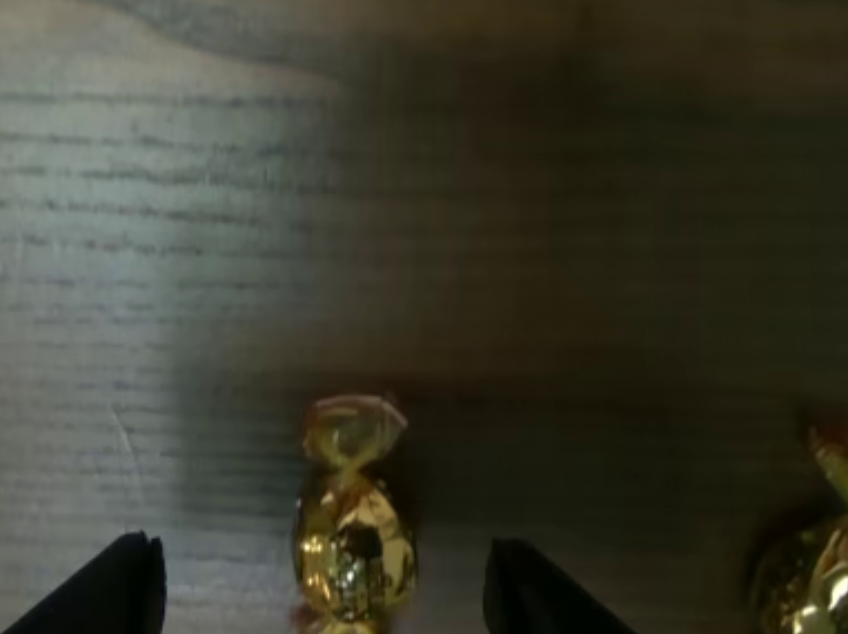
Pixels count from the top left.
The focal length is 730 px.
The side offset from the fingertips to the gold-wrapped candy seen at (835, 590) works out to 0.081 m right.
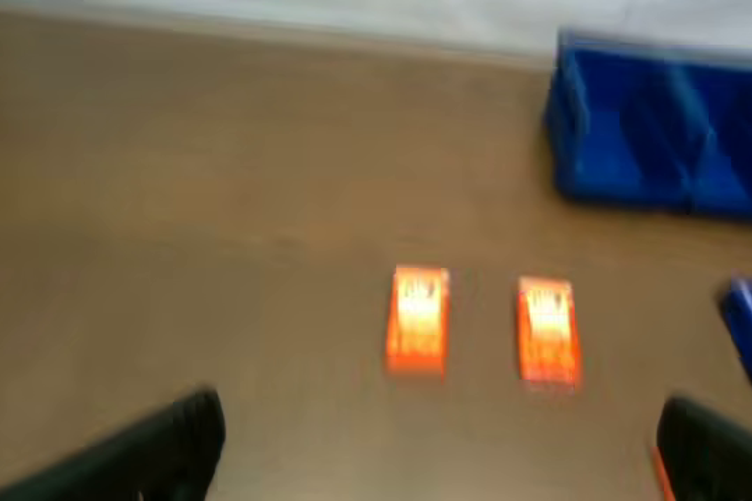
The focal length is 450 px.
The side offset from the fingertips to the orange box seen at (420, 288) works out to 0.020 m left.
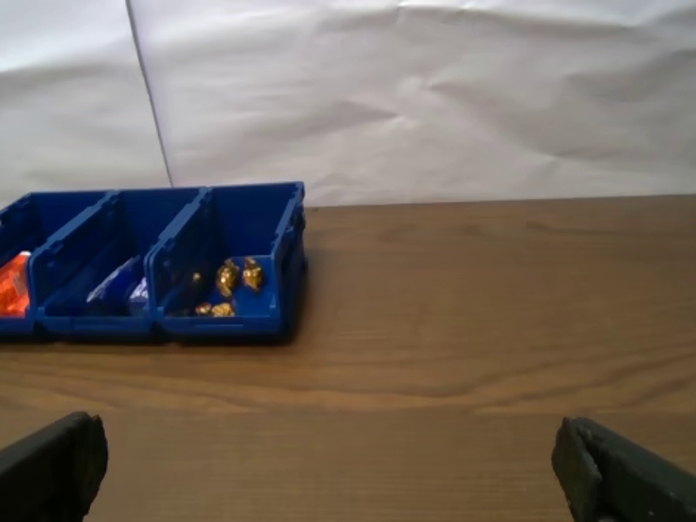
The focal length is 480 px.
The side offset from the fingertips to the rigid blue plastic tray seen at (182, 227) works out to 0.132 m left.
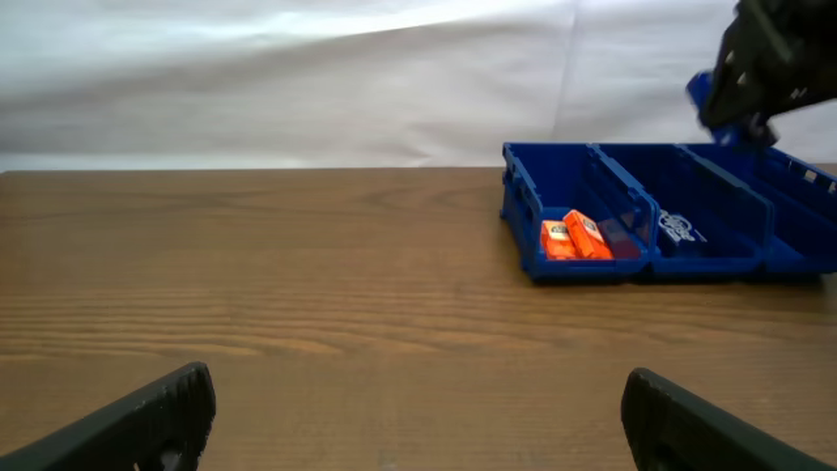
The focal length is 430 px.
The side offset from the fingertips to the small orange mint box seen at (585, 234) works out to 0.146 m right.
